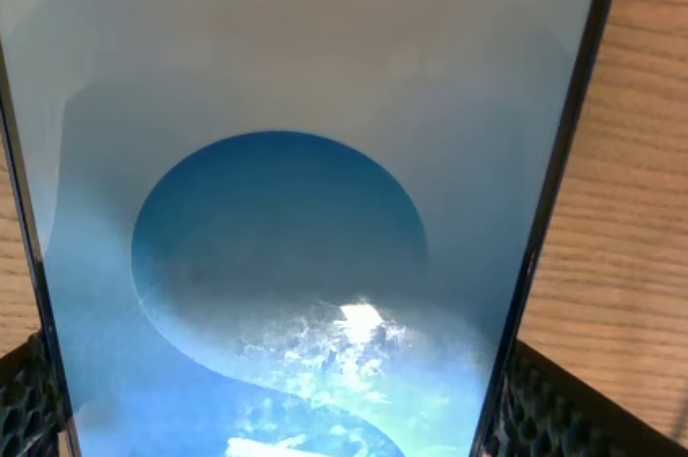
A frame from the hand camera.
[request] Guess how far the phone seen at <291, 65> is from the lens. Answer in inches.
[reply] Around 2.6 in.
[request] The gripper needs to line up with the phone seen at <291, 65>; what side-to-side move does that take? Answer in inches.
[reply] 0.1 in to the right.
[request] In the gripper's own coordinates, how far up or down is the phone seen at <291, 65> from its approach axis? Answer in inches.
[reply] 2.2 in up.
